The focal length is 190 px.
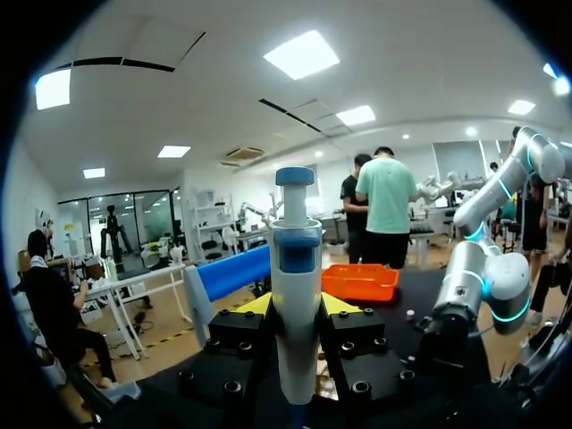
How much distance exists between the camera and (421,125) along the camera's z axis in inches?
112.90

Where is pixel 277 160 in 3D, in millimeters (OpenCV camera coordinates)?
(-482, -1706, 4901)

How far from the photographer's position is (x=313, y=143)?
4082 millimetres

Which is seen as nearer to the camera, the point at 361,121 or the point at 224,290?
the point at 224,290

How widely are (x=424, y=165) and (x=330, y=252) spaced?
11.486 feet

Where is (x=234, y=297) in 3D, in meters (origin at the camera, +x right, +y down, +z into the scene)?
(-0.865, 1.045, 2.467)

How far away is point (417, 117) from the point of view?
271.2 centimetres

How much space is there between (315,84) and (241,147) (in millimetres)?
2388

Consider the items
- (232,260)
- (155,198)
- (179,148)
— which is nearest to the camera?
(232,260)

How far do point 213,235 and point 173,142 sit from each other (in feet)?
8.56

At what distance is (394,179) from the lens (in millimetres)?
1307

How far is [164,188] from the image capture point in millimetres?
4765

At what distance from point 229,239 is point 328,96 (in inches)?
107.49

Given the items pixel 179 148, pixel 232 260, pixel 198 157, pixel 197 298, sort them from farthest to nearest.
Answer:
pixel 198 157, pixel 179 148, pixel 232 260, pixel 197 298

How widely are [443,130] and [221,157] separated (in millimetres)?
5298

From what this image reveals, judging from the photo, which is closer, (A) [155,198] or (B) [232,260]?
(B) [232,260]

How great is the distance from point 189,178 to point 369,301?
5011 mm

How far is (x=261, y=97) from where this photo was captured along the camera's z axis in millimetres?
2085

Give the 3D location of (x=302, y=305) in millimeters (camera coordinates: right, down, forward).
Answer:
(3, 36, 78)

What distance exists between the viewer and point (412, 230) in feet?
5.52

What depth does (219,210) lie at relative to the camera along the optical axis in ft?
16.14

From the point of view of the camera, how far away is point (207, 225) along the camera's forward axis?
448.3 centimetres

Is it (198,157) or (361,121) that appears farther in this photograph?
(198,157)
